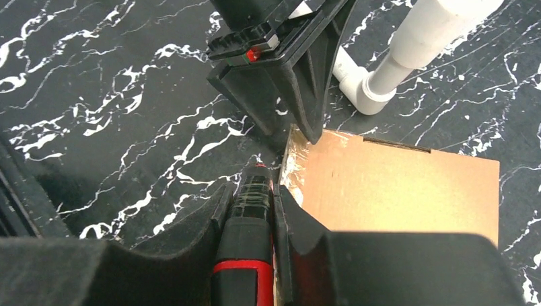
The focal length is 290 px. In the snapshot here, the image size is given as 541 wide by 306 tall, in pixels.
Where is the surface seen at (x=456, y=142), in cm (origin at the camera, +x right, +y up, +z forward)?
(20.4, 1.2, 32.0)

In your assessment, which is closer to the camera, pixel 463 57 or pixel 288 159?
pixel 288 159

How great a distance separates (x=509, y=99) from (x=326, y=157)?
0.245m

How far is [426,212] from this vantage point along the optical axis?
0.790ft

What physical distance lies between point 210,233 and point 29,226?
0.333m

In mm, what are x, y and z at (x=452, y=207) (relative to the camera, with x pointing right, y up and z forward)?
(151, -45, 241)

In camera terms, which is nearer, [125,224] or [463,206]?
[463,206]

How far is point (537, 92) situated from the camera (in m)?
0.332

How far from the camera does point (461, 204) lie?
242 millimetres

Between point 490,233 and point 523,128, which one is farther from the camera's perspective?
point 523,128

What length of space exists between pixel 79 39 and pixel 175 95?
0.491 feet

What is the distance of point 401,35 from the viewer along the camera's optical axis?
200 mm

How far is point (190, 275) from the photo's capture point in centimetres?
6.1

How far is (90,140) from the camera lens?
1.073 ft

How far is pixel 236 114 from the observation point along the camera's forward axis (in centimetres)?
33.1

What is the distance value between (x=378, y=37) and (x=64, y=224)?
0.413 metres

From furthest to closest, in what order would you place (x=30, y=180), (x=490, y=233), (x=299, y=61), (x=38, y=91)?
1. (x=38, y=91)
2. (x=30, y=180)
3. (x=490, y=233)
4. (x=299, y=61)

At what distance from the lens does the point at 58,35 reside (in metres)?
0.360

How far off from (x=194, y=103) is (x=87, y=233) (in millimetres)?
179

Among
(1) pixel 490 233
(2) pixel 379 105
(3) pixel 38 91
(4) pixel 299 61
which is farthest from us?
(3) pixel 38 91

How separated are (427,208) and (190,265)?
9.23 inches

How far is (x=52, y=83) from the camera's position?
34.5cm

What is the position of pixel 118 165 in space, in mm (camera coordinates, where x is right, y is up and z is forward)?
(-169, -14, 320)
